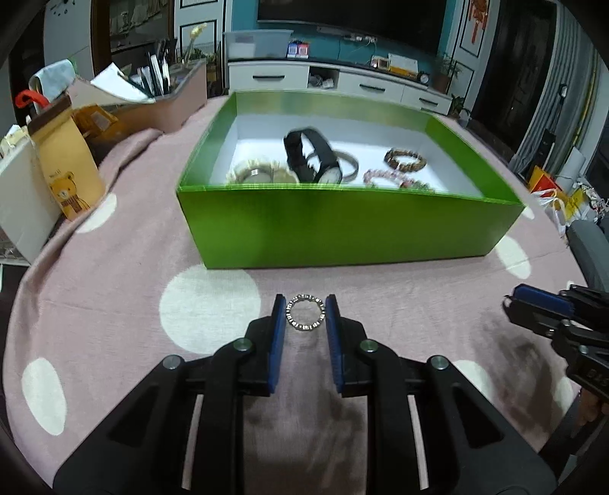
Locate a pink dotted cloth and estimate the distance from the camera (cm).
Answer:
(114, 289), 13.6 cm
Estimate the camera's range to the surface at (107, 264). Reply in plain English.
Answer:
14.9 cm or so.
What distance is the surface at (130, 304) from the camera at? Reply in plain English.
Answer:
Maybe 13.2 cm.
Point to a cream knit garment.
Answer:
I can't see the cream knit garment here.
